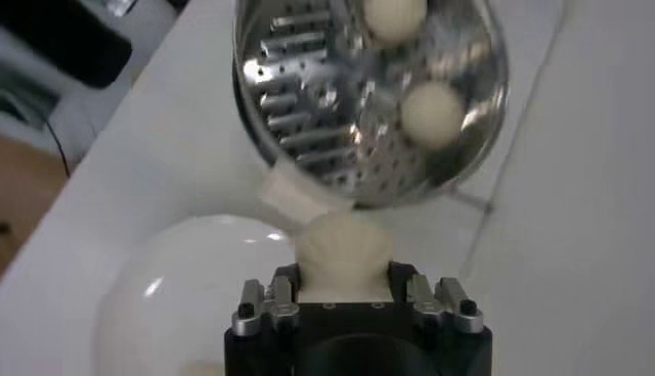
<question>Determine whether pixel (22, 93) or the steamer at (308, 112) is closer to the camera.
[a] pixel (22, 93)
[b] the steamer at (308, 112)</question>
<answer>[b]</answer>
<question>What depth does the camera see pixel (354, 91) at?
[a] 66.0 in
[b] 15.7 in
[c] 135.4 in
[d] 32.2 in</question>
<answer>[b]</answer>
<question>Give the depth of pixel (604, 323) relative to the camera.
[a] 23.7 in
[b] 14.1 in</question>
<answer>[b]</answer>
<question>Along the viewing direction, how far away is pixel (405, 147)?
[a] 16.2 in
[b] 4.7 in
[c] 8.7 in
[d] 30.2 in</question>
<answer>[a]</answer>
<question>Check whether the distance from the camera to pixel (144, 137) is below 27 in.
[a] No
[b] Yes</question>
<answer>[b]</answer>
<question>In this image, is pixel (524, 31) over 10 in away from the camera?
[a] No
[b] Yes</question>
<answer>[b]</answer>
